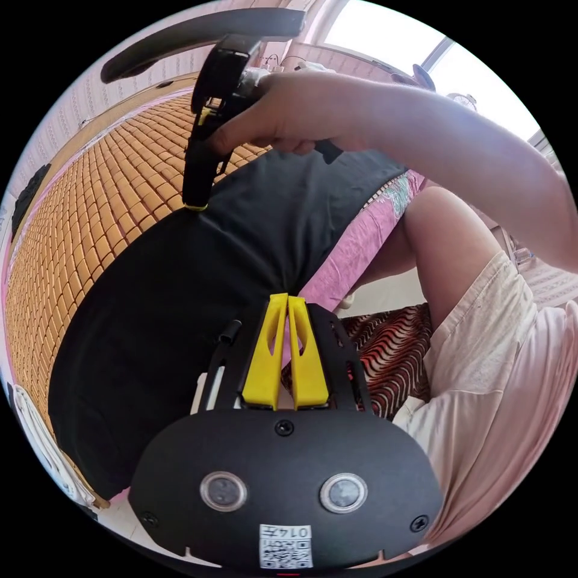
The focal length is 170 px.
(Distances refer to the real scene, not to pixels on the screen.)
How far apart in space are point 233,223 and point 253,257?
0.05 m

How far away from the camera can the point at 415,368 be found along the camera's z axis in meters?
0.21

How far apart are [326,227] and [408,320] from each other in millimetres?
257

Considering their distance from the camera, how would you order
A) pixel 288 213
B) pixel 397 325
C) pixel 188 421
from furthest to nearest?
1. pixel 397 325
2. pixel 288 213
3. pixel 188 421

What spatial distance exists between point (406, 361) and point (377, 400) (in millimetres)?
81

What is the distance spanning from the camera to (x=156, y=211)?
16.9cm

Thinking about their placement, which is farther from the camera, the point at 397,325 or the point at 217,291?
the point at 397,325

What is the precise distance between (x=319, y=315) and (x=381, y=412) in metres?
0.20

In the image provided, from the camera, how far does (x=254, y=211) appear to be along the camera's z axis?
19.3 centimetres

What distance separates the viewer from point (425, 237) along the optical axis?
278mm

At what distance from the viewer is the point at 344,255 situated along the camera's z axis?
0.760ft

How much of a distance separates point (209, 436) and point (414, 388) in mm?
290

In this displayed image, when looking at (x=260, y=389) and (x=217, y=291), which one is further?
(x=217, y=291)

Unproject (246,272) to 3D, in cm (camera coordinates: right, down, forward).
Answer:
(-4.7, -2.3, 17.3)

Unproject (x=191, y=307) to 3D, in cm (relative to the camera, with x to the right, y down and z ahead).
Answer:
(-9.9, 1.2, 15.1)

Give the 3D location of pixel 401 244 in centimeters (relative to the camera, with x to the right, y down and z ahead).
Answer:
(28.6, -13.0, 37.5)

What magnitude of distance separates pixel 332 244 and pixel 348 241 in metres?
0.03

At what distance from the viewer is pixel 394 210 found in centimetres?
30.3

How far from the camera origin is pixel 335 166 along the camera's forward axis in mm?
253

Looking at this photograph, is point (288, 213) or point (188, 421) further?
point (288, 213)

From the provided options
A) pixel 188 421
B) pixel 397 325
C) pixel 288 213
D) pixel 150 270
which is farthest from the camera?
pixel 397 325

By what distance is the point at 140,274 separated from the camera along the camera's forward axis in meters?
0.14

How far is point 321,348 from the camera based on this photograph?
0.08 meters
